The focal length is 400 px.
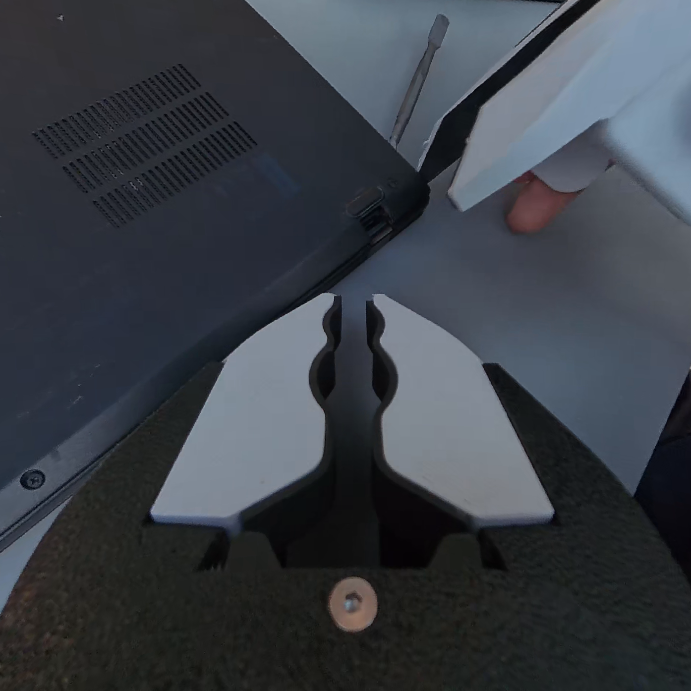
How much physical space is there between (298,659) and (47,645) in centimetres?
3.1

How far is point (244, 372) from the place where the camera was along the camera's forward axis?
0.093 m

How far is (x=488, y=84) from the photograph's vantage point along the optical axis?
13.4 centimetres

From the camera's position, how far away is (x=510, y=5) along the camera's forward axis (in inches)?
8.43

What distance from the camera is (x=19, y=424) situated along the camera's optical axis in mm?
114

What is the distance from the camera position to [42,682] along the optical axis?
46mm

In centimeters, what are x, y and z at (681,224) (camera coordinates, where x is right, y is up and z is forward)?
(17.4, 6.4, 19.8)

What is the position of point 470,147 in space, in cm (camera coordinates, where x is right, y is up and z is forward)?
(3.0, 4.8, 9.3)

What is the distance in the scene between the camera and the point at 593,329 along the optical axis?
174 mm

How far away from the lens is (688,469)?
0.850 ft

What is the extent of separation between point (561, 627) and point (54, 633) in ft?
0.202

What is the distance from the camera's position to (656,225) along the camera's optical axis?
19.5cm

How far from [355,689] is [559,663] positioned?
0.023 meters

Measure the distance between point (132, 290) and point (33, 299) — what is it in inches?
1.05

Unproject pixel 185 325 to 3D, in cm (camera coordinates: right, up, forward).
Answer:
(-5.0, 0.7, 12.8)

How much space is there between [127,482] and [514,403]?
0.243 feet

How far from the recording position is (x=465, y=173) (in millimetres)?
93

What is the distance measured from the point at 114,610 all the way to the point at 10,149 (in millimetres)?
149
